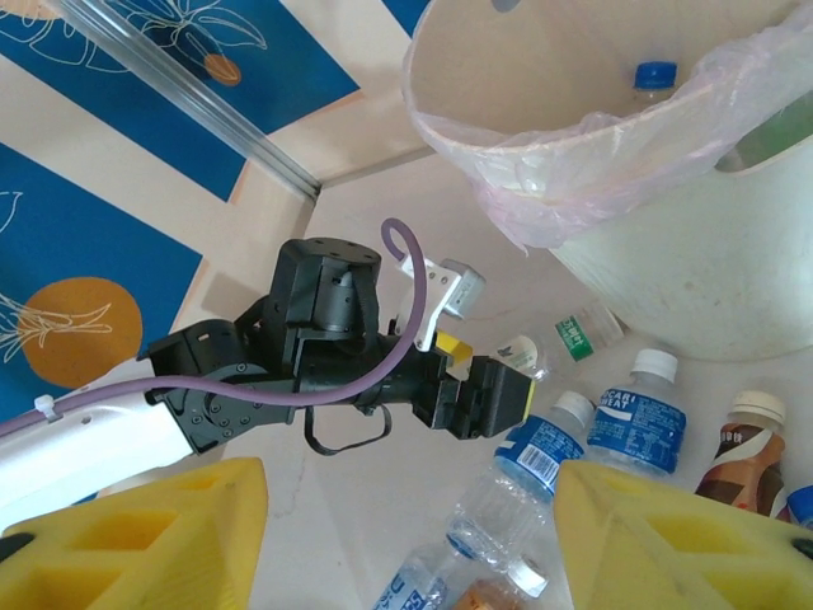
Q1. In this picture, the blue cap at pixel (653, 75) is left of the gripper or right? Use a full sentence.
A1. The blue cap at pixel (653, 75) is positioned to the gripper's right.

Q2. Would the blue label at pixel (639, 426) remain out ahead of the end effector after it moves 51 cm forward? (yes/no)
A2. no

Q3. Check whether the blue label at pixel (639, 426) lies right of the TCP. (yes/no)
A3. yes

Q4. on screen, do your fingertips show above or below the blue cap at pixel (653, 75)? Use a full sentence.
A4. The fingertips appear below the blue cap at pixel (653, 75) in the frame.

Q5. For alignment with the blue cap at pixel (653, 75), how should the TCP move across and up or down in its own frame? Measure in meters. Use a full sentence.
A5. The alignment correction needed for the blue cap at pixel (653, 75) in the gripper's frame is 0.20 m to the right and 0.06 m up.

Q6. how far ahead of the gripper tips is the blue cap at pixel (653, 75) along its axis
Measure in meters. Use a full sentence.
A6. Along the gripper's pointing direction, the blue cap at pixel (653, 75) lies ahead of the fingertips by 0.38 m.

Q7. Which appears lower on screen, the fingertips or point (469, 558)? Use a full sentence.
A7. In the photo, point (469, 558) appears lower than the fingertips.

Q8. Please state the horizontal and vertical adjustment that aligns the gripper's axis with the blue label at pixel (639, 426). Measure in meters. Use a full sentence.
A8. The in-plane displacement from the gripper axis to the blue label at pixel (639, 426) amounts to 0.17 m to the right and 0.17 m down.

